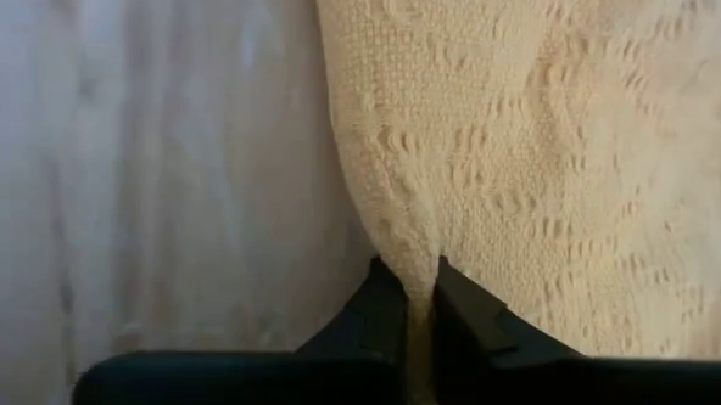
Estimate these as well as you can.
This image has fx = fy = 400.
1. Work out how far the point at (83, 359) is from the point at (646, 173). Measure in inches. Return JSON.
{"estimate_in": 6.8}
2. For this image, determine the depth of the point at (225, 305). Measure in inches. Return JSON.
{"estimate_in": 3.2}
3. How far off is the point at (166, 83) from the point at (225, 305), in inches? Return JSON.
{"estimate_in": 1.8}
4. Distance of the point at (61, 223) from camera < 2 inches? Return JSON.
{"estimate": false}
5. What is the depth value of the point at (83, 359), in inches? Return JSON.
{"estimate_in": 2.7}
6. Who is nearer to the camera, the point at (166, 83) or the point at (646, 173)? Return JSON.
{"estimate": "point at (166, 83)"}
7. Under 8 inches from the camera, the point at (200, 333)? Return JSON.
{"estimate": true}
8. How far is the point at (313, 311) from where the picture was taken, in inches? Return JSON.
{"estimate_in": 3.5}
